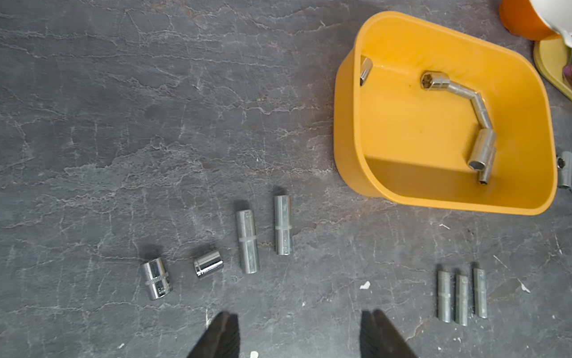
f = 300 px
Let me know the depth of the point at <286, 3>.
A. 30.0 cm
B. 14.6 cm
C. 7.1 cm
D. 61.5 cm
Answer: A. 30.0 cm
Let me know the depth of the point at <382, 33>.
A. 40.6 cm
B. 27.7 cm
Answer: B. 27.7 cm
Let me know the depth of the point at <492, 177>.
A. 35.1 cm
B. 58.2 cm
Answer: A. 35.1 cm
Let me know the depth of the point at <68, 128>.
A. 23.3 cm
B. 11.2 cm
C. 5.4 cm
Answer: A. 23.3 cm
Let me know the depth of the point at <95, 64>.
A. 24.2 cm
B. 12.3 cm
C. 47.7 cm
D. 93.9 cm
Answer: A. 24.2 cm
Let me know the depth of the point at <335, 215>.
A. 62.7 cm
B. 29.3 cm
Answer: B. 29.3 cm
